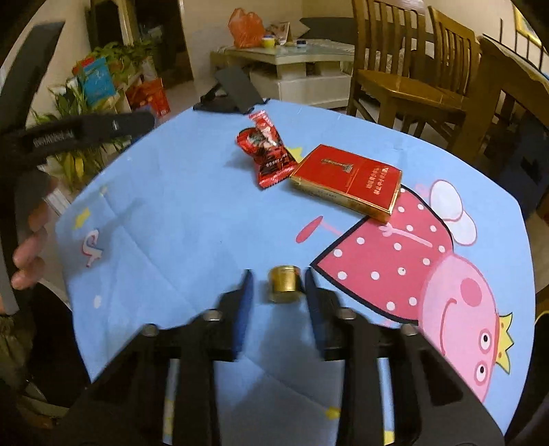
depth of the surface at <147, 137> Roughly 30.2cm.
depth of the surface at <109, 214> Roughly 18.8cm.
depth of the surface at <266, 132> Roughly 18.6cm.
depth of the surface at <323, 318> Roughly 7.5cm.
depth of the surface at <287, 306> Roughly 12.4cm.
